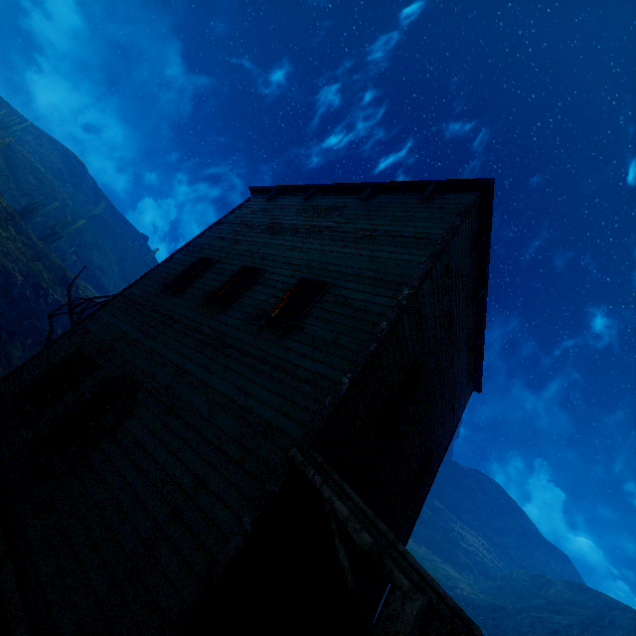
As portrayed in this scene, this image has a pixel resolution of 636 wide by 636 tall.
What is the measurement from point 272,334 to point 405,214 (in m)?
4.40

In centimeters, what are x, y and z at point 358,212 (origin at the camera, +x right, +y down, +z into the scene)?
(107, -282, 846)

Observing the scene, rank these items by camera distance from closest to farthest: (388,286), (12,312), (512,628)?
1. (388,286)
2. (12,312)
3. (512,628)

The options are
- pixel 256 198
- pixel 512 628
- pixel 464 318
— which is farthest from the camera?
pixel 512 628

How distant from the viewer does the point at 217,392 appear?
17.4 ft

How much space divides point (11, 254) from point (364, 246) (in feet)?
93.5

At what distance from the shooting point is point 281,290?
22.6 feet

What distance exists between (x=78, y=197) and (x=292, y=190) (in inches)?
3379

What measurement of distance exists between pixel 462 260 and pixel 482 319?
10.8 feet

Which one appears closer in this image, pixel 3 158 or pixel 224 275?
pixel 224 275

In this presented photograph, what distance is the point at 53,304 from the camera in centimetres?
2545

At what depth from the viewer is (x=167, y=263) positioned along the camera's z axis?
985 centimetres

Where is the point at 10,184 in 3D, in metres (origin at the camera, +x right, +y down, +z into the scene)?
(-45.10, -19.60, 46.62)

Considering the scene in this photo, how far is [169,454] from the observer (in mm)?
4684

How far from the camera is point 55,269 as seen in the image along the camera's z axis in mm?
30219

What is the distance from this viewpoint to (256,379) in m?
5.23

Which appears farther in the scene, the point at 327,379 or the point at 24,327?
the point at 24,327

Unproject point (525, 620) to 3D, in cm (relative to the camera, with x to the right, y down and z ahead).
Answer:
(2887, 4217, 4431)

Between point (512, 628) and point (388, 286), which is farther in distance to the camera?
point (512, 628)

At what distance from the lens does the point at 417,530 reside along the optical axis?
260 feet

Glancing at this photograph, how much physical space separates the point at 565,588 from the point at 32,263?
84895 mm

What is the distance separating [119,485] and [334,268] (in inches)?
207

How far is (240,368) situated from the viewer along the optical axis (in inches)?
218
